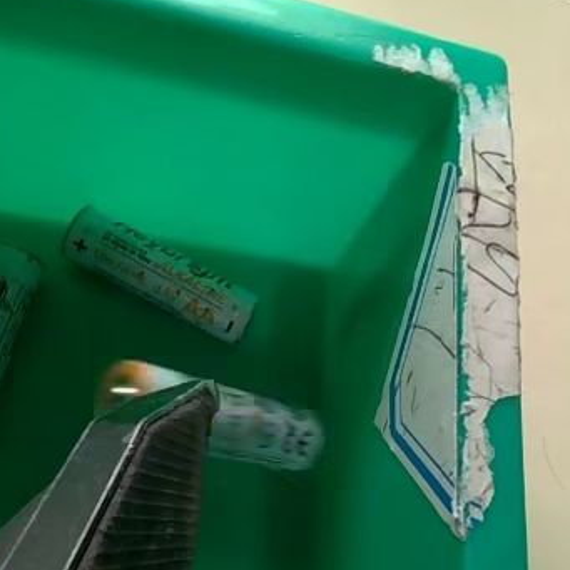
> The battery at pixel column 102, row 243 less wide than 3 cm?
[a] Yes
[b] No
a
> I'm curious how long the battery at pixel column 102, row 243 is.
[a] 10.3 cm
[b] 5.3 cm
b
> Work out which of the battery at pixel column 102, row 243 and the green bin is closer to the camera.
[a] the green bin
[b] the battery
a
